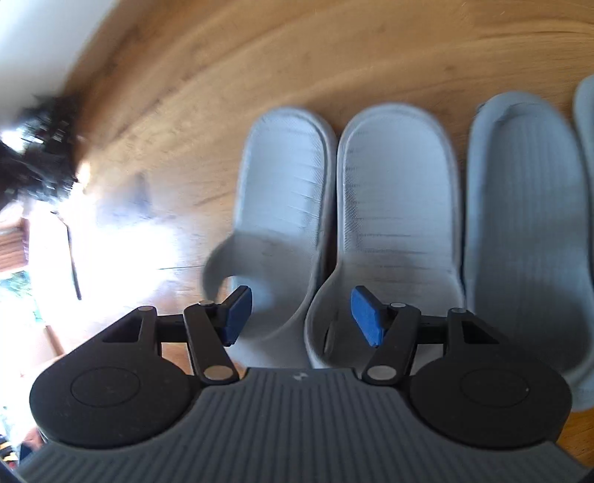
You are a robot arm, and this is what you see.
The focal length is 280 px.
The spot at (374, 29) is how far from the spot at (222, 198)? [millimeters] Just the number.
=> 189
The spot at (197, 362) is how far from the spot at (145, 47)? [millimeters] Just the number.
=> 372
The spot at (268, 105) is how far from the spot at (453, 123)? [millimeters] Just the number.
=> 137
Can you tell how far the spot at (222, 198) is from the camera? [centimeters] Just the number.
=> 24.1
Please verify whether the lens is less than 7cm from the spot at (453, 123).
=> Nope.
